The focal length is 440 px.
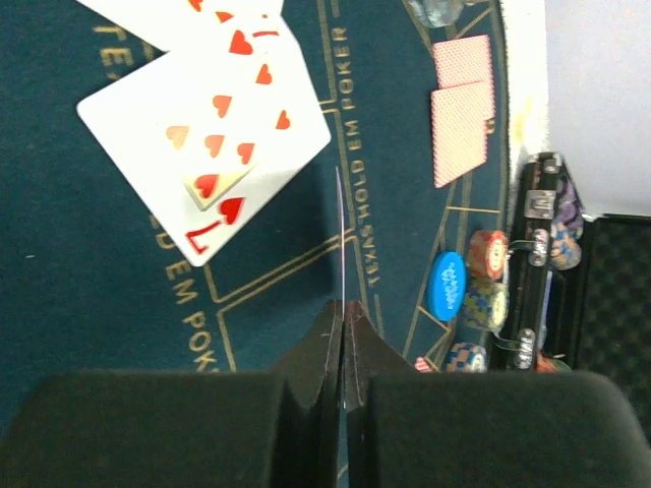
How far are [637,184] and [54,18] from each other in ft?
2.088

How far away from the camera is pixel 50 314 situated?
123 millimetres

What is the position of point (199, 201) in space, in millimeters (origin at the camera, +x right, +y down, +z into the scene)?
(-43, -15, 155)

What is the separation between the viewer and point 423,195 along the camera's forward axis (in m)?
0.280

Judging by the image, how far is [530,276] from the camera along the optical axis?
1.322 ft

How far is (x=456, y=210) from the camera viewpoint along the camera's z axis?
1.049 ft

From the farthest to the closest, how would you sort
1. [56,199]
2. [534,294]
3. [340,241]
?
1. [534,294]
2. [340,241]
3. [56,199]

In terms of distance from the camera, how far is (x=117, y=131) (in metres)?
0.132

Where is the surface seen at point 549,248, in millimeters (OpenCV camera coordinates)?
(214, 4, 403)

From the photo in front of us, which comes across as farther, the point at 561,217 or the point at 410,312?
the point at 561,217

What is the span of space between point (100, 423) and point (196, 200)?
0.421ft

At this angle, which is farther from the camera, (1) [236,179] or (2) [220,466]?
(1) [236,179]

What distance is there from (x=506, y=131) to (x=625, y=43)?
0.237 meters

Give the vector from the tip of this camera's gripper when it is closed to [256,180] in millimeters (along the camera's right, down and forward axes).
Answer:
(-34, -45, 25)

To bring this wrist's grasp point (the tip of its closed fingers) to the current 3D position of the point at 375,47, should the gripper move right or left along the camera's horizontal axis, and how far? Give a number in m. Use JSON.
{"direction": "right", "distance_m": 0.020}

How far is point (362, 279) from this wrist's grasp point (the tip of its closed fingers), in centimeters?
8.7

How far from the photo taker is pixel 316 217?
0.203m

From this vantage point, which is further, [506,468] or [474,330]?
[474,330]

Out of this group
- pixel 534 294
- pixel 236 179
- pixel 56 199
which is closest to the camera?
pixel 56 199

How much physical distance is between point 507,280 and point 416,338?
0.557 feet

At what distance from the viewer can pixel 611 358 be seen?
0.536 meters

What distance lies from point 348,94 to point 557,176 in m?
0.293

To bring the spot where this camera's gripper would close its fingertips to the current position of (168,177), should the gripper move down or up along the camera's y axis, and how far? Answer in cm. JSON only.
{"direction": "up", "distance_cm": 4.2}

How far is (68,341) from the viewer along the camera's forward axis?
127mm

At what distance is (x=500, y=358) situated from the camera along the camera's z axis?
405 millimetres

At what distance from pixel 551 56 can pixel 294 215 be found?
0.493 meters

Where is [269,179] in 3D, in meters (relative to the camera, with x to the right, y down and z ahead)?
(-0.022, -0.026, 0.178)
